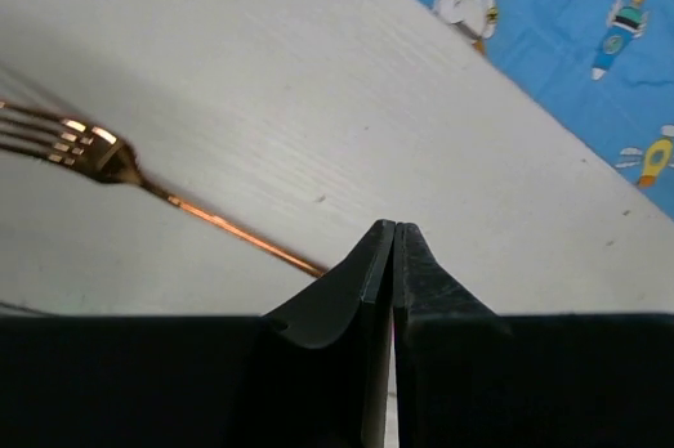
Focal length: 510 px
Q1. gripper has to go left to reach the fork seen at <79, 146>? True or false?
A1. true

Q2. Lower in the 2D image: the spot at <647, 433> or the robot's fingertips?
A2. the spot at <647, 433>

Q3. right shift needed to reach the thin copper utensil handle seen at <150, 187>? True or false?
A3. false

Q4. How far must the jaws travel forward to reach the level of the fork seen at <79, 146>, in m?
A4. 0.057 m

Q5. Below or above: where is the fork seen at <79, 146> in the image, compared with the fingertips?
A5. above

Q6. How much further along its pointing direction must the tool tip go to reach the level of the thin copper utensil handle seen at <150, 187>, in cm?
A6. 5.6 cm

